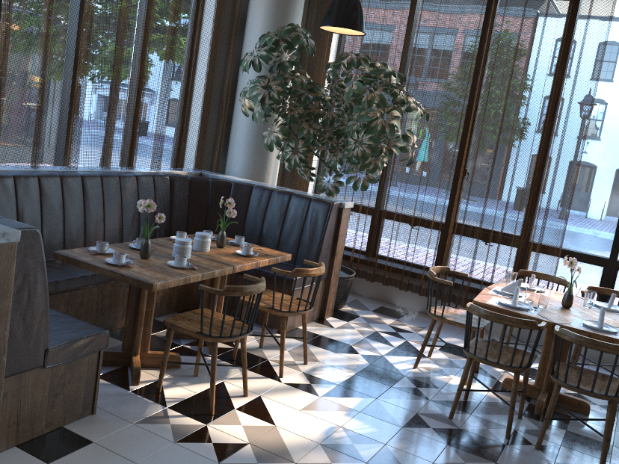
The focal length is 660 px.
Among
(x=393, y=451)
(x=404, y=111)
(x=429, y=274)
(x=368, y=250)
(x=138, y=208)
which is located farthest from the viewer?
(x=368, y=250)

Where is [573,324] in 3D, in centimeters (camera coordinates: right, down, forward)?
(180, 63, 460)

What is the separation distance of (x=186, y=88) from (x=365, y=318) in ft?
9.58

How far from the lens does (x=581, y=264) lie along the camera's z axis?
22.1 ft

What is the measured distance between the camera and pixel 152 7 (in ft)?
19.3

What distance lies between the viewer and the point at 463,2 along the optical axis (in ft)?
22.0

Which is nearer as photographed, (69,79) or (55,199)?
(55,199)

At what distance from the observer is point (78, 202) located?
5.22 meters

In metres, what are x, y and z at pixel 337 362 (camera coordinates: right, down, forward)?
(0.22, 1.04, 5.32)

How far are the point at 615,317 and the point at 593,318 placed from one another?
0.27 meters

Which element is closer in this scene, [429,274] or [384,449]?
[384,449]

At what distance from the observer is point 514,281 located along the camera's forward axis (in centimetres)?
545

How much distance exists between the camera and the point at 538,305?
16.3ft

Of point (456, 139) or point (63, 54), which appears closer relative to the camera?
point (63, 54)

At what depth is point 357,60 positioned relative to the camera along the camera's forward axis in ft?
20.8

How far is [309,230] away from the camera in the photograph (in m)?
6.14

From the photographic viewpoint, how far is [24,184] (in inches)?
188

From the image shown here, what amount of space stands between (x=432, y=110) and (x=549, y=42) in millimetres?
1283

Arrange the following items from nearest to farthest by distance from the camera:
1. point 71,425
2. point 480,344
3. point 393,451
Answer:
point 71,425 < point 393,451 < point 480,344

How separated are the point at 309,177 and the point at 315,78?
124 centimetres

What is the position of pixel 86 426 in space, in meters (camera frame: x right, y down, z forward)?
(-1.24, 1.08, 3.67)

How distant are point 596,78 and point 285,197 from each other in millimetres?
3075

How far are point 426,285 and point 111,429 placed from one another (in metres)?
4.28
